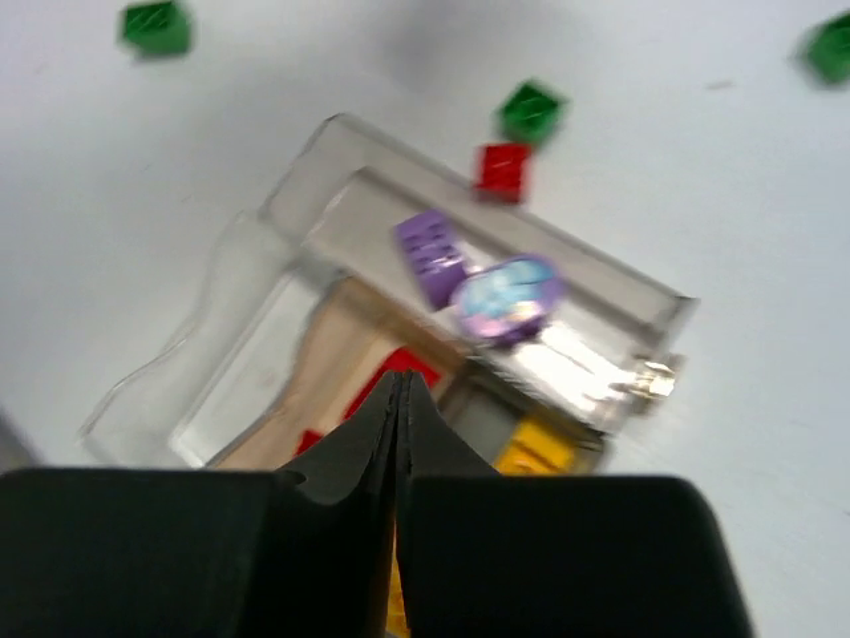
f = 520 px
Would shifting the tray @ <299, 246> to the right be the way to align it with the stationary gripper? Return a boolean.
true
Estimate from the photo: is the green brick @ <828, 53> more than 170 millimeters from the gripper's fingertips in a straight line? Return a boolean.
true
Does a leftward translation of the gripper move it away from the green lego @ <154, 27>? Return a boolean.
false
As seen in the frame, should the green lego @ <154, 27> be carried up or down to reach the tray @ <299, 246>?
down
Would the gripper's fingertips be past the green lego @ <154, 27> after a 760 millimeters push forward? Return a boolean.
true
